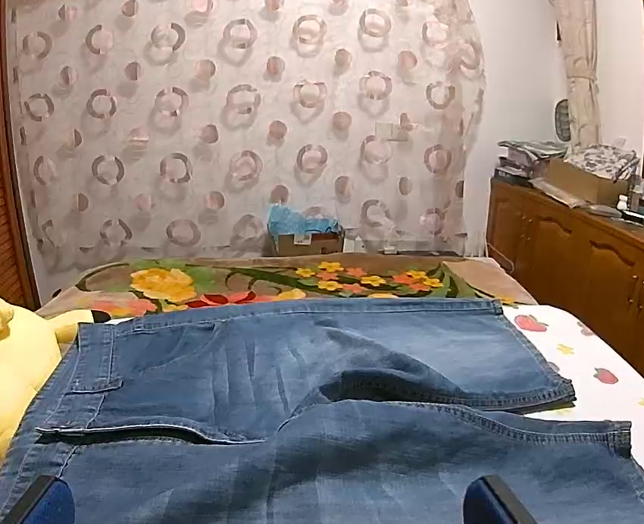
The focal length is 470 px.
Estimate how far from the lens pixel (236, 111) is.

Its depth is about 2044 mm.

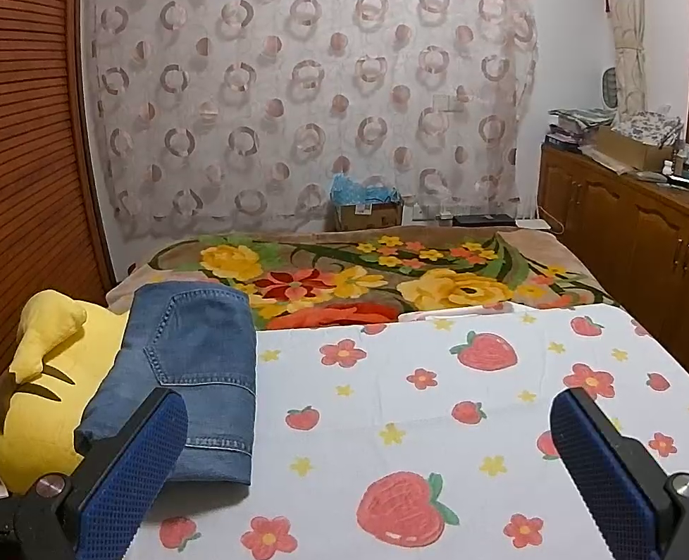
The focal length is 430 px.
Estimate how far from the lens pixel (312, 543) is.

Its depth is about 289 mm.

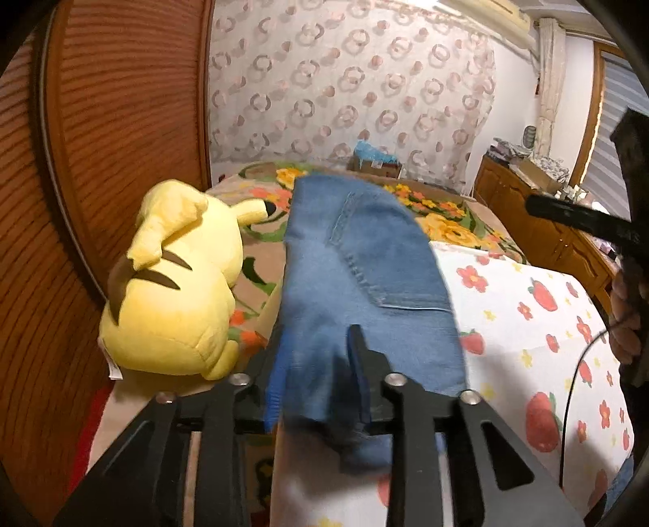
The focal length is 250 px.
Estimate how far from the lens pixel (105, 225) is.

Its depth is about 386 mm.

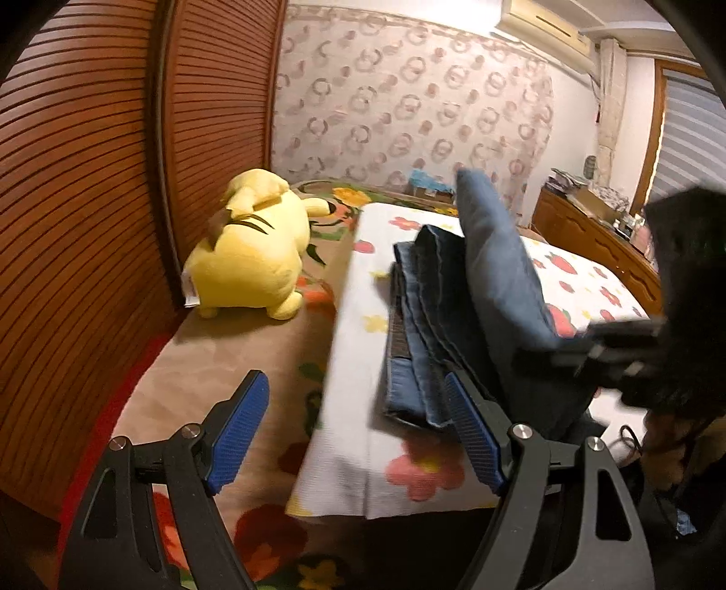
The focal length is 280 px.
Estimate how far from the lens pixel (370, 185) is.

Its depth is about 1992 mm.

